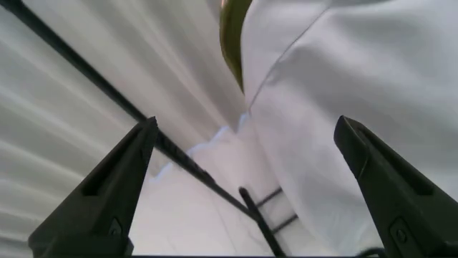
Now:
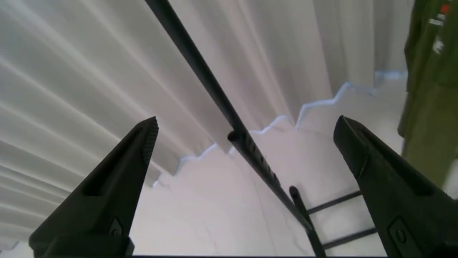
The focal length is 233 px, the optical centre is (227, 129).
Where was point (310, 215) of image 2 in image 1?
[259, 208]
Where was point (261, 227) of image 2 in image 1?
[219, 230]
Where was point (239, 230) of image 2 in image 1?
[200, 237]
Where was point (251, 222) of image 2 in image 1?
[210, 227]
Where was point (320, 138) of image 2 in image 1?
[258, 141]
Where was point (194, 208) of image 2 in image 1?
[156, 229]
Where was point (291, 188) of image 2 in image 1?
[240, 188]
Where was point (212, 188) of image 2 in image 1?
[172, 206]
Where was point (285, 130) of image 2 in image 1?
[229, 140]
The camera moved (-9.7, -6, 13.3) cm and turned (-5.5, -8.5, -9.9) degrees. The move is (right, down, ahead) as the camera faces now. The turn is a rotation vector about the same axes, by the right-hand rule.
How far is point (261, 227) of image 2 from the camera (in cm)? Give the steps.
Same point in image 1: (219, 230)
Lens distortion: small
Corrected for the turn = (219, 230) rotated by (5.5, 8.5, 9.9) degrees = (238, 205)
Parallax in x = 238 − 261 = -23 px
Pixels from centre = 238 − 227 = 11 px
Depth = (focal length × move right − pixels from centre × move ahead) / parallax = (233 × (-9.7) − 11 × 13.3) / (-23) = (-2260.1 − 146.3) / (-23) = -2406.4 / (-23) = 104.6 cm
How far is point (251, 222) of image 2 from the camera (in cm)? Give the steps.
Same point in image 1: (210, 227)
Lens distortion: small
Corrected for the turn = (210, 227) rotated by (5.5, 8.5, 9.9) degrees = (230, 200)
Parallax in y = 200 − 222 = -22 px
Pixels from centre = 200 − 129 = 71 px
Depth = (focal length × move down − pixels from centre × move ahead) / parallax = (233 × (-6) − 71 × 13.3) / (-22) = (-1398 − 944.3) / (-22) = -2342.3 / (-22) = 106.5 cm
